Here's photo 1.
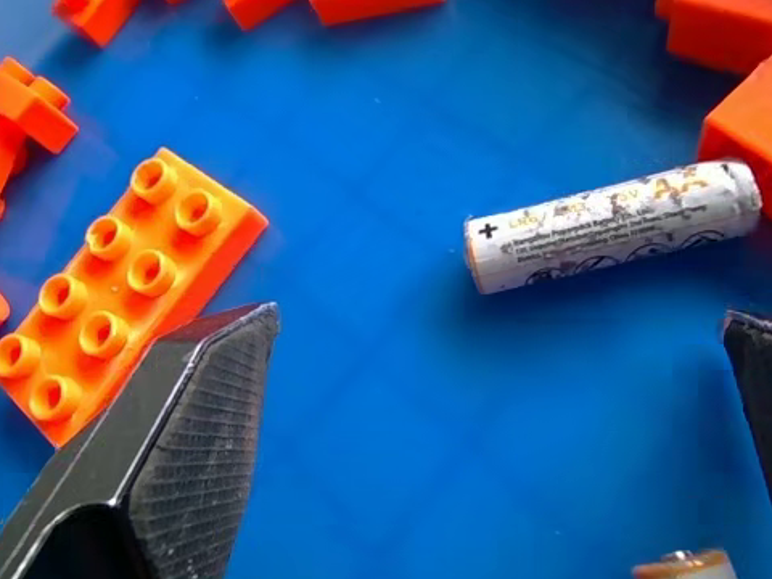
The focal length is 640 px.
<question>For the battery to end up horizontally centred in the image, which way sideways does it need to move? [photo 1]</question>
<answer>Left</answer>
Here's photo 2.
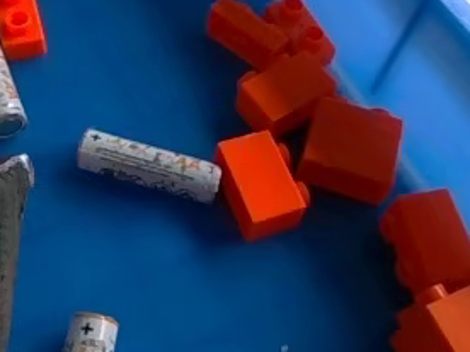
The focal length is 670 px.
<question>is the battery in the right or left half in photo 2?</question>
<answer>Left</answer>
